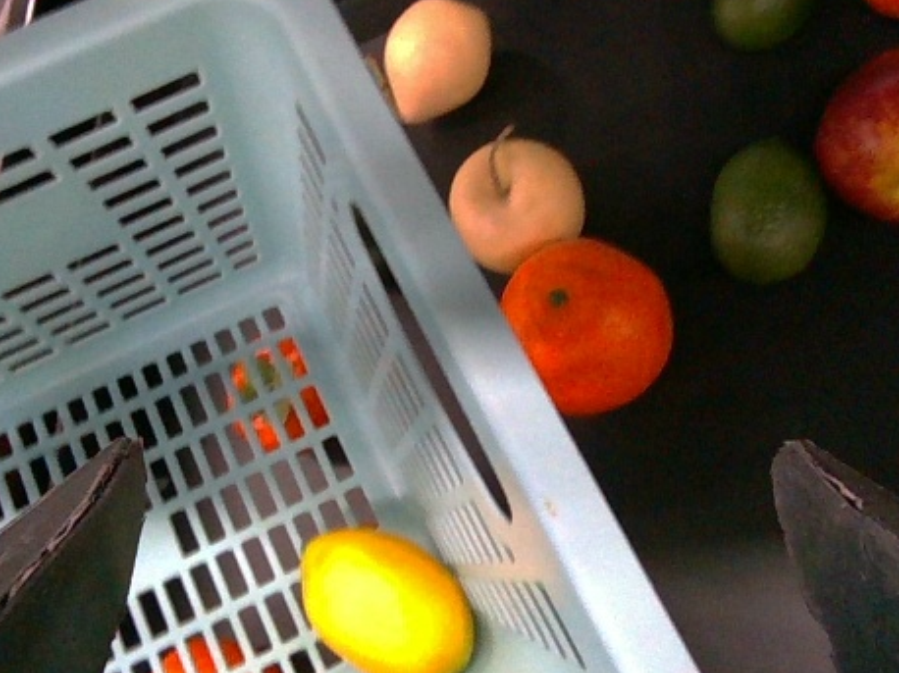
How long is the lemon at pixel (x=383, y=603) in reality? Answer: ~8.7 centimeters.
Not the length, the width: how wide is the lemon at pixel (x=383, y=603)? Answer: ~5.7 centimeters.
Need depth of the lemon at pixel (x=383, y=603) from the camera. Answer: ~32.5 centimeters.
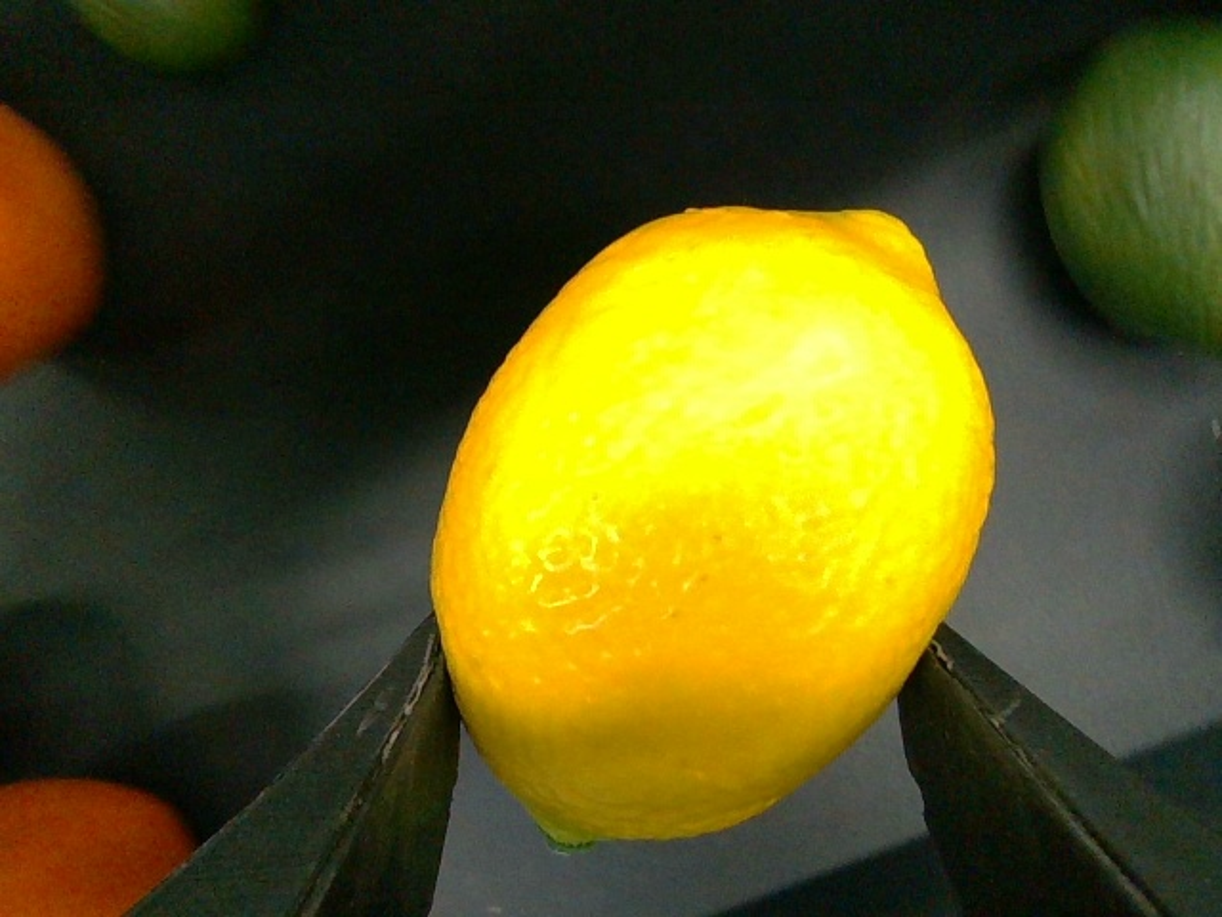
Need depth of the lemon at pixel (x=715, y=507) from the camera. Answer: ~7.0 centimeters.
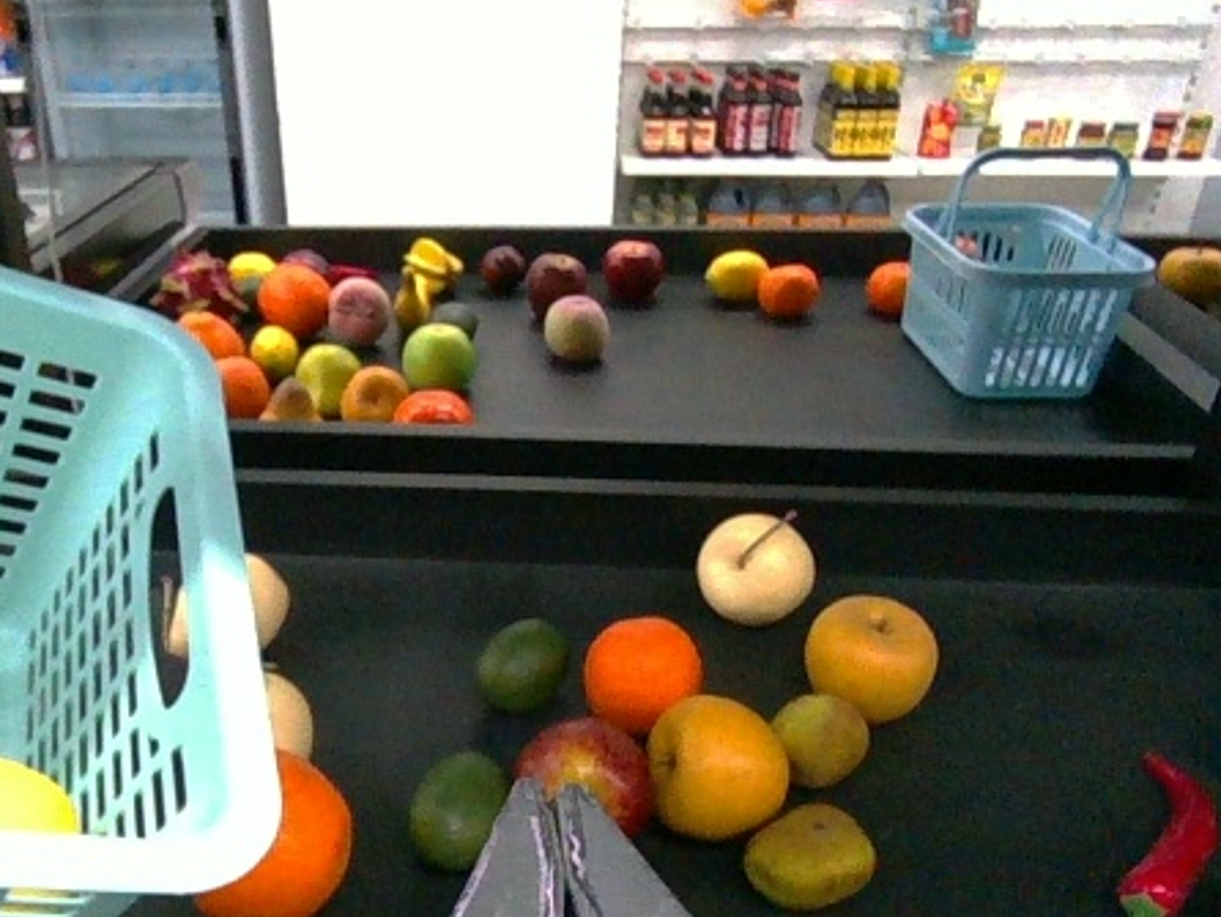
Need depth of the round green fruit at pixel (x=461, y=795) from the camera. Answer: ~65.1 centimeters.
